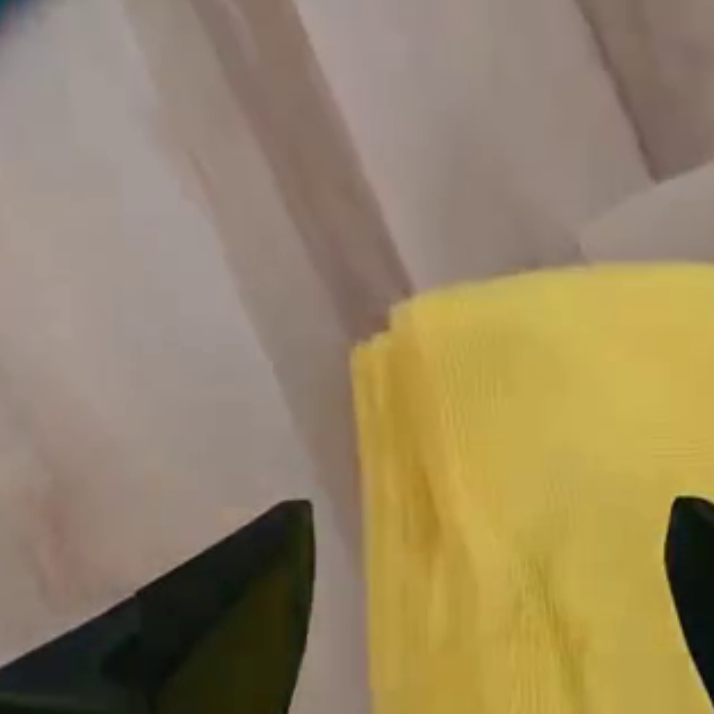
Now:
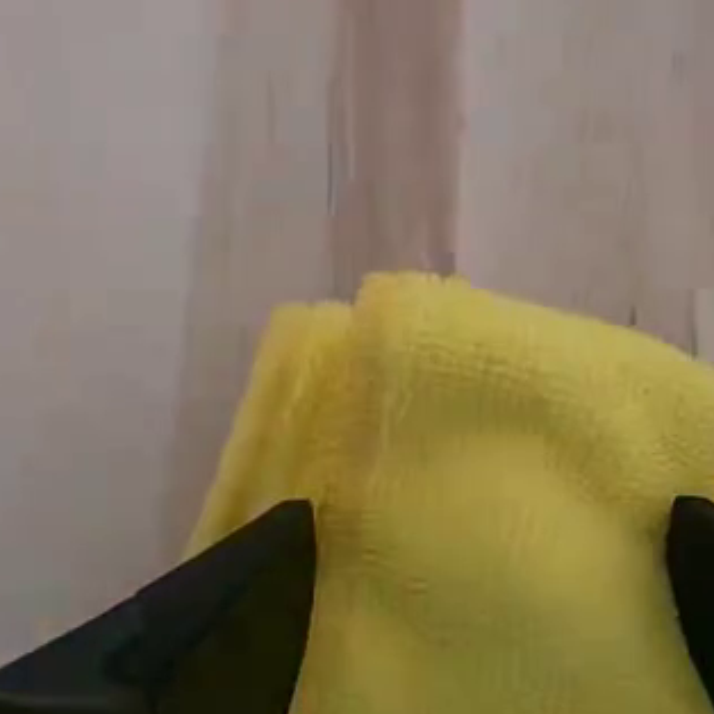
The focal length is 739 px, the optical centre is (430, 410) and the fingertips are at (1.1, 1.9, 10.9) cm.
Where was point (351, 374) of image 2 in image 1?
[407, 373]
